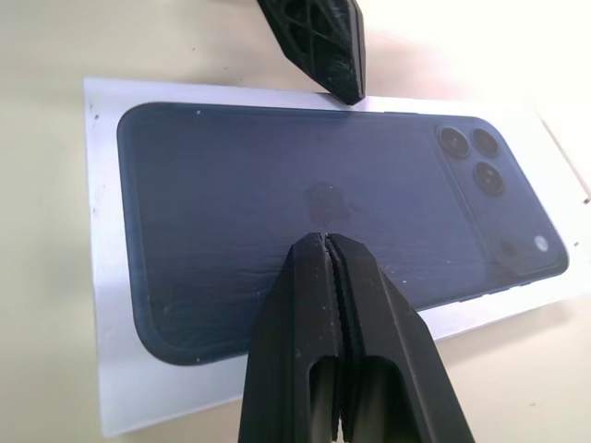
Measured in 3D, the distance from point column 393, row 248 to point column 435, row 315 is 2 cm.
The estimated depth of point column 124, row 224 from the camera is 9 cm.
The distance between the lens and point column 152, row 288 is 9 cm.
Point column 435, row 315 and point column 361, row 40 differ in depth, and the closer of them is point column 435, row 315.
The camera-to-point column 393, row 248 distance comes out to 11 cm.
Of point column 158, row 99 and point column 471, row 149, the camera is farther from point column 471, row 149.
